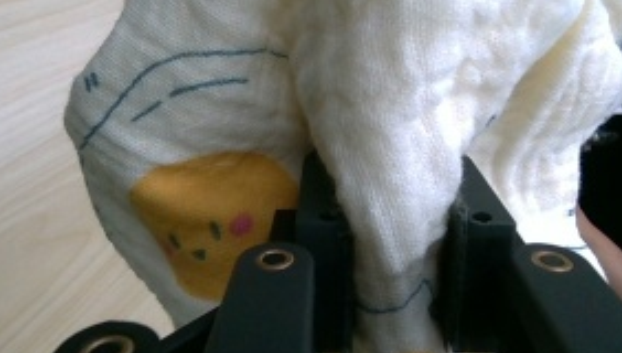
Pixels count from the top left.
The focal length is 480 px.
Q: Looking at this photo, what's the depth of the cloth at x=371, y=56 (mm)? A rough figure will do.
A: 76
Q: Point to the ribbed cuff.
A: No ribbed cuff visible
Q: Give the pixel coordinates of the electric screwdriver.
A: Not in view
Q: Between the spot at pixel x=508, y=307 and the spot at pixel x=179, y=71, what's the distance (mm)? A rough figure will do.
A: 73
